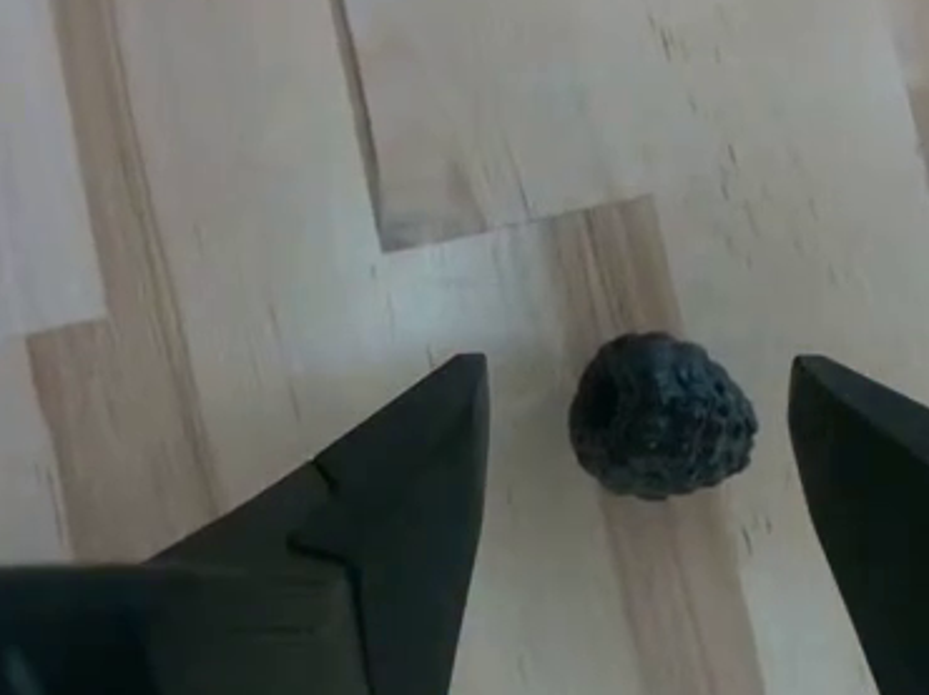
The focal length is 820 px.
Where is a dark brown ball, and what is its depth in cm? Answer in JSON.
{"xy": [664, 417], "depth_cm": 11.1}
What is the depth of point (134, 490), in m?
0.125
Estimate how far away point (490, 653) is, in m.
0.124
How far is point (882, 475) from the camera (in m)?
0.082
